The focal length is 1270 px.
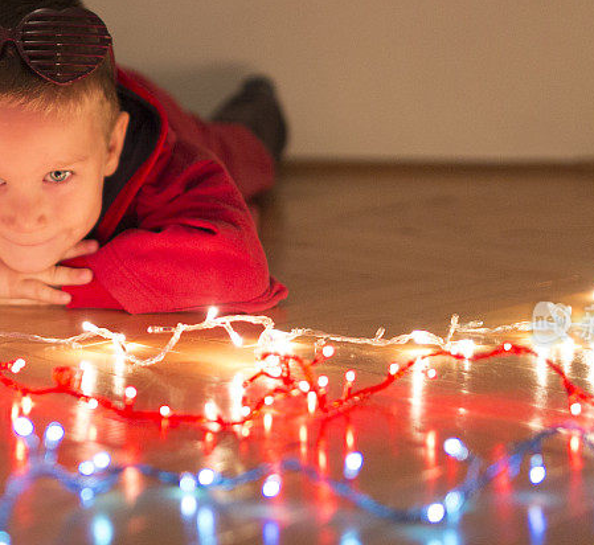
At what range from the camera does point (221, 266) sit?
1.33 meters

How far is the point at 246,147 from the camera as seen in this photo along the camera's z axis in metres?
2.27

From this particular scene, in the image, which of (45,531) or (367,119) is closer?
(45,531)

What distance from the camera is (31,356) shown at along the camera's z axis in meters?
1.14

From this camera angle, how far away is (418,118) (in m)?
2.65

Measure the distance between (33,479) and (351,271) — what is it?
77cm

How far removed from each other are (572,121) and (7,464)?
1940 millimetres

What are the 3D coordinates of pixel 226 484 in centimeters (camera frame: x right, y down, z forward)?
(-5, 14, 81)

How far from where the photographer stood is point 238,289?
1325mm

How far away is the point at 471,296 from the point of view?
4.57ft

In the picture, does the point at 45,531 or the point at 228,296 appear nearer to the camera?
the point at 45,531

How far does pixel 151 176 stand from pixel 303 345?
39 centimetres

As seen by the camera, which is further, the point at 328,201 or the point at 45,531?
the point at 328,201

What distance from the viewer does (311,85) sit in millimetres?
2687

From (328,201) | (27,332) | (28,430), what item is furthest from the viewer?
(328,201)

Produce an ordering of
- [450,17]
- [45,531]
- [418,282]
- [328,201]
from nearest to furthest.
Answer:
[45,531] < [418,282] < [328,201] < [450,17]

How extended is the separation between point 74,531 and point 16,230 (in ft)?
2.04

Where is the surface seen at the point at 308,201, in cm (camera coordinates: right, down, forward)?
(2, -12, 217)

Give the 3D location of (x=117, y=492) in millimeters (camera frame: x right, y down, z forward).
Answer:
(-114, 140, 801)

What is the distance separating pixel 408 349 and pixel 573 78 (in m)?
1.56

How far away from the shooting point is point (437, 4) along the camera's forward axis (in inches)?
103

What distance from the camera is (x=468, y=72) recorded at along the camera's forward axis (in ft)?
8.60

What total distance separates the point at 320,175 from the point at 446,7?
44 centimetres
